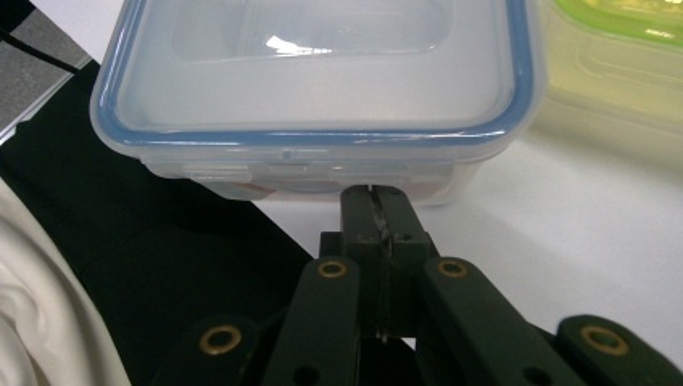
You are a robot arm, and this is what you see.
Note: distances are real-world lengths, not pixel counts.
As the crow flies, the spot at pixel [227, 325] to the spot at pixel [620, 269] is 14.5 cm.
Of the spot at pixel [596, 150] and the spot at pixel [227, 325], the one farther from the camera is the spot at pixel [596, 150].
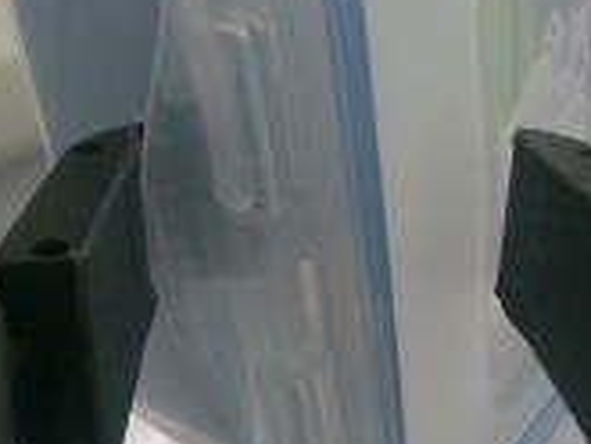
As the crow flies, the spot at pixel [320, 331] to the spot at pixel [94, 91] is 5.6 cm.
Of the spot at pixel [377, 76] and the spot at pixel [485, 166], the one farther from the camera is the spot at pixel [485, 166].
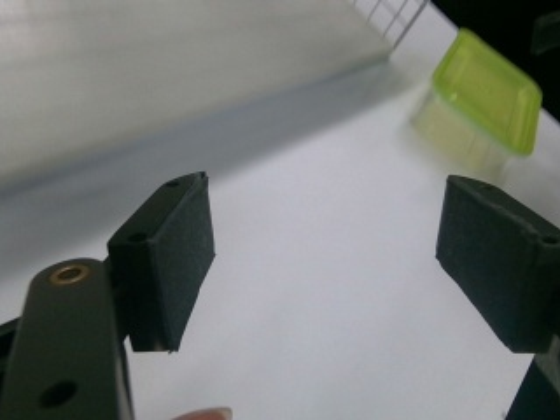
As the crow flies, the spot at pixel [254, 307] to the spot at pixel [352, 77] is 25.5 cm.
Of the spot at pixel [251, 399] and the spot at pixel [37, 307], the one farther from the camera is the spot at pixel [251, 399].
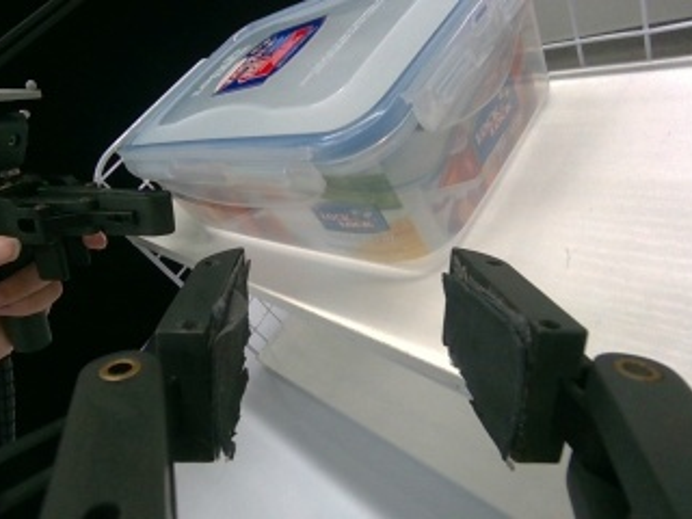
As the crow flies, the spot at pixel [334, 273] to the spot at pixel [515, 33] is 11.2 cm.
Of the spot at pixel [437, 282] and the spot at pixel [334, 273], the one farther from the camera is the spot at pixel [334, 273].
